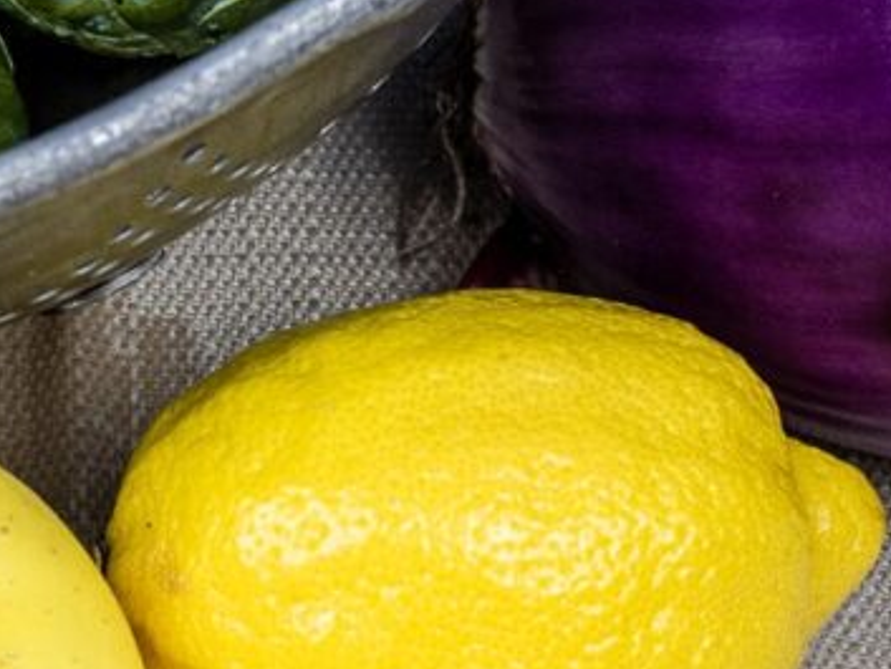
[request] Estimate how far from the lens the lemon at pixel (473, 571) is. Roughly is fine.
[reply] roughly 414 millimeters
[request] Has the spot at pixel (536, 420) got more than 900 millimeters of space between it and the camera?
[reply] no
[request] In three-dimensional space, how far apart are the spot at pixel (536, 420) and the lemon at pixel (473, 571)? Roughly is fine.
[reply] roughly 18 millimeters
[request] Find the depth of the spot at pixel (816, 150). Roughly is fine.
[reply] roughly 444 millimeters
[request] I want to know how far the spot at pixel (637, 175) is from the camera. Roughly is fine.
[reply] roughly 458 millimeters
